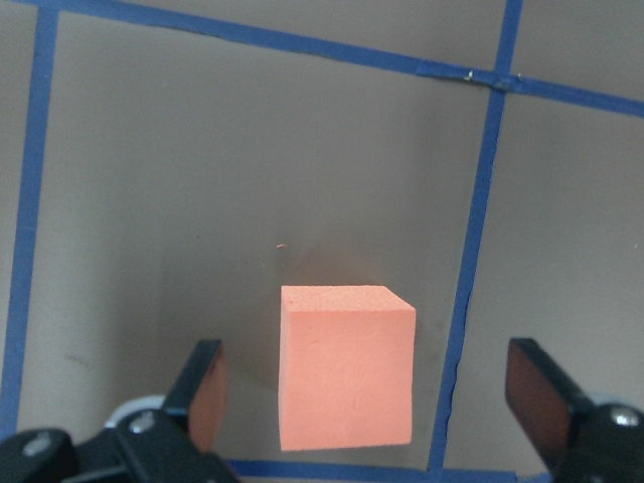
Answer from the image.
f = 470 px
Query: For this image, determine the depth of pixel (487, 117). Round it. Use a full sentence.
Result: From the lens, pixel (487, 117) is about 27 cm away.
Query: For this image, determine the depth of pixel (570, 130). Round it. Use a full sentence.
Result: From the lens, pixel (570, 130) is about 28 cm away.
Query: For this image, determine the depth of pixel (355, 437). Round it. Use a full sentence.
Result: From the lens, pixel (355, 437) is about 21 cm away.
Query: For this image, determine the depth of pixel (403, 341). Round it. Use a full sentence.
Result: From the lens, pixel (403, 341) is about 21 cm away.
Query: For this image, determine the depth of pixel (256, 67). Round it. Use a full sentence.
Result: From the lens, pixel (256, 67) is about 25 cm away.
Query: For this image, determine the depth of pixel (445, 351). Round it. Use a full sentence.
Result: From the lens, pixel (445, 351) is about 28 cm away.
